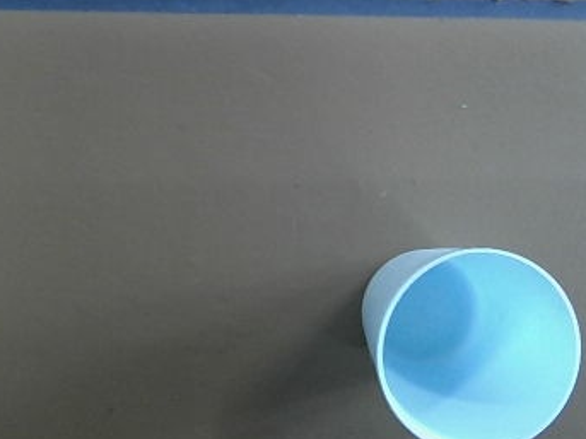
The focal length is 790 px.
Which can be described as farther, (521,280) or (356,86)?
(356,86)

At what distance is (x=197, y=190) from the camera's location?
365 millimetres

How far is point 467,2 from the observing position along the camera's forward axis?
37.2cm

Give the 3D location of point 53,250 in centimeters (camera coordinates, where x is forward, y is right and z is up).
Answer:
(36.0, -10.9, -1.4)

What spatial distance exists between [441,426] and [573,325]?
68mm

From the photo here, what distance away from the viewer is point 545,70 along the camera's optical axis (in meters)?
0.378

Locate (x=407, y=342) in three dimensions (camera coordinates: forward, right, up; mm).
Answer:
(376, 54, -58)

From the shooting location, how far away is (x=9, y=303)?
0.360 metres

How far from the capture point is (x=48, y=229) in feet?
1.180

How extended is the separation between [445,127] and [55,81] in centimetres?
18.1

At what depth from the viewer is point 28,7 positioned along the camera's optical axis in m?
0.353

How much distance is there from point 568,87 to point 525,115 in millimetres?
25

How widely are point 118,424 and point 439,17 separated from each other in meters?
0.241

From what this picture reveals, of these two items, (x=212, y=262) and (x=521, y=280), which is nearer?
(x=521, y=280)

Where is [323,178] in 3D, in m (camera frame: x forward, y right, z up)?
(0.371, 0.014, 0.019)

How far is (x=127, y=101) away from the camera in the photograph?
1.180 feet

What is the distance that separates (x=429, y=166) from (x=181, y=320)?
0.447 ft

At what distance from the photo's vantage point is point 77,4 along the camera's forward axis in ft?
1.164

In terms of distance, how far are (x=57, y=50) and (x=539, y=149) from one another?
0.229 meters

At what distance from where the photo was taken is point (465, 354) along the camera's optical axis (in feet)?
1.228
